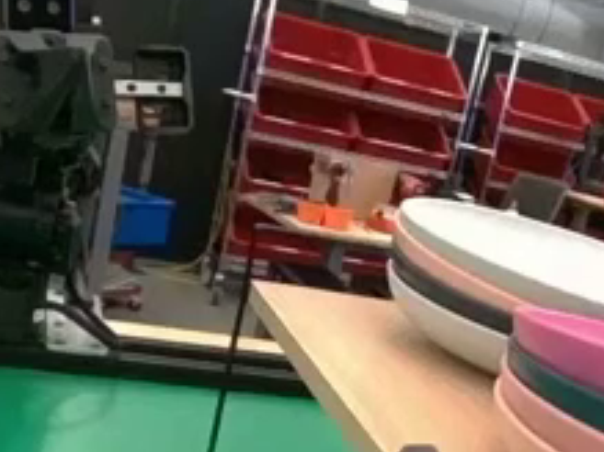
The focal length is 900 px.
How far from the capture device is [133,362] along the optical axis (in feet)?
2.425

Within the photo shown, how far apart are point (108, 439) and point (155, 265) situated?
3.825 meters

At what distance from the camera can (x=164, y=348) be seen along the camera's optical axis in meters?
0.788

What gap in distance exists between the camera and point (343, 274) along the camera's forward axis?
10.422 ft

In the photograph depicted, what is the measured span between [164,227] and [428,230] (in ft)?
12.271

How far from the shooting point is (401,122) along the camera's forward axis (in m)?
4.277

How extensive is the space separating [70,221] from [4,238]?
0.167ft

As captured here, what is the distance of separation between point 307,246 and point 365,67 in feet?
3.946

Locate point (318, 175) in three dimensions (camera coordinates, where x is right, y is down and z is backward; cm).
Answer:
(6.6, -18.6, -342.5)

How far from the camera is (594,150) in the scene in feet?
14.570

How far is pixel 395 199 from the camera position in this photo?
3.455m

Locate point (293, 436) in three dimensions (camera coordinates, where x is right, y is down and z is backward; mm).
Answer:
(-6, 165, -686)

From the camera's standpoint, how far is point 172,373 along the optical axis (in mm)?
747

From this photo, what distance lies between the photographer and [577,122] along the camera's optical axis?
4.603 m

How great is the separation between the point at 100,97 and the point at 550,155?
421.1 centimetres

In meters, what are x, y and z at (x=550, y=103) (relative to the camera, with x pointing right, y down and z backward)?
(1.267, -0.618, -4.584)

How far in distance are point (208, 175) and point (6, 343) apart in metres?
3.735

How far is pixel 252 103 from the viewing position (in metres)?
4.107
